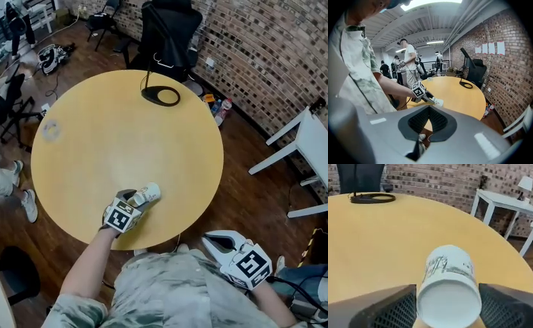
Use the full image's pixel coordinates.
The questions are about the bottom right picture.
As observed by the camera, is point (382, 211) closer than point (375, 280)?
No

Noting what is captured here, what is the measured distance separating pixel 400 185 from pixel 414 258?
60.92 inches

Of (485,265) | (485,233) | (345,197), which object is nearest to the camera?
(485,265)

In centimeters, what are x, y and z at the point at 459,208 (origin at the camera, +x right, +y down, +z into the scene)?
(42.3, -56.5, 159.5)

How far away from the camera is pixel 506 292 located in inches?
2.63

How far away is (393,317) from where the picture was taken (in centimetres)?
7.2

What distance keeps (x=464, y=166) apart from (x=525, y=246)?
1399 mm

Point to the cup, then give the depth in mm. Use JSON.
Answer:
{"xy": [447, 281], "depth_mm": 76}

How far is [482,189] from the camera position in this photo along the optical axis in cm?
134.7

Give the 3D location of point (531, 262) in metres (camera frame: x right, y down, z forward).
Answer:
(1.550, 0.306, 1.368)

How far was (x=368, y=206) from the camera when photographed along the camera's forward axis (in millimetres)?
431

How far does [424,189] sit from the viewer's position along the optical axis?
1473 millimetres

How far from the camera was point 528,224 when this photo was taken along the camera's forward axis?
5.498 feet

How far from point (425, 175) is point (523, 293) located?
1616 millimetres

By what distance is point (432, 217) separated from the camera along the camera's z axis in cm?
39.5

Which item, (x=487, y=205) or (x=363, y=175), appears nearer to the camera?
(x=363, y=175)

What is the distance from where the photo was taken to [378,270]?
0.631ft

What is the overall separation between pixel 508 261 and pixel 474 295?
0.732ft
